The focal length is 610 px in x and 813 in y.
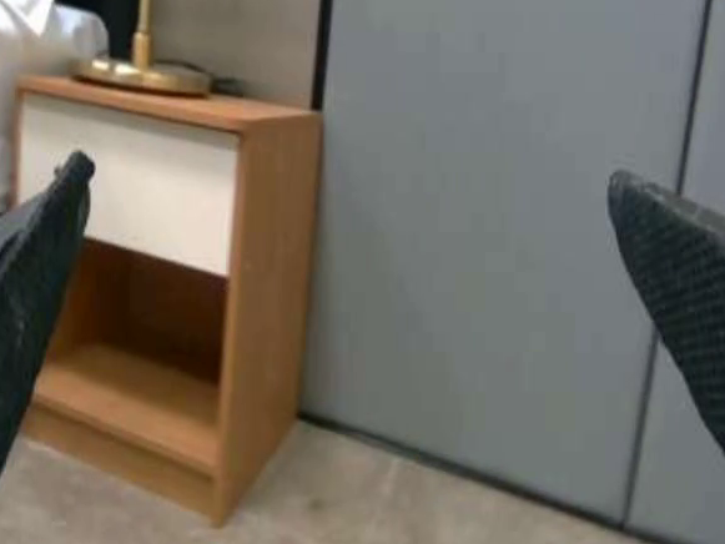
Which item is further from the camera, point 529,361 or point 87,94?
point 529,361

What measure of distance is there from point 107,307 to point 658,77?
928mm

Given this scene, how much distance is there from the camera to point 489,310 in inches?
38.00

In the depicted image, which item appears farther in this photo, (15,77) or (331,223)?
(331,223)

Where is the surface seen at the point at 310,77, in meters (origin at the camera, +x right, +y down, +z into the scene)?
(-0.087, -0.238, 0.973)

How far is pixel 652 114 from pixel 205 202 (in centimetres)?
61.4

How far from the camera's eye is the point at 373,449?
41.30 inches

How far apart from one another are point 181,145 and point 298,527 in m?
0.42

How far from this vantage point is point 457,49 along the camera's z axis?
0.92 m

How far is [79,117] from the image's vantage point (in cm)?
77.5

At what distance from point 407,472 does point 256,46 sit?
579 millimetres

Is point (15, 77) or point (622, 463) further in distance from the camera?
point (622, 463)

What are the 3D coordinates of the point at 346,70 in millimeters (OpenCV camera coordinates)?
(-28, -245, 968)

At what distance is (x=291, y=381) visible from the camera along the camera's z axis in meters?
1.02

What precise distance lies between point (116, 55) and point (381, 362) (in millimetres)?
611

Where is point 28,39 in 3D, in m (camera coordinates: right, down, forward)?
(-0.474, -0.246, 0.800)

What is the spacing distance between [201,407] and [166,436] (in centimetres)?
8.4

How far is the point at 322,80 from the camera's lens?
984mm

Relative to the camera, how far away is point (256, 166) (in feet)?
2.47

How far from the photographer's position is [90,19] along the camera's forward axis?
37.54 inches

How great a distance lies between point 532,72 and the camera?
89.4cm
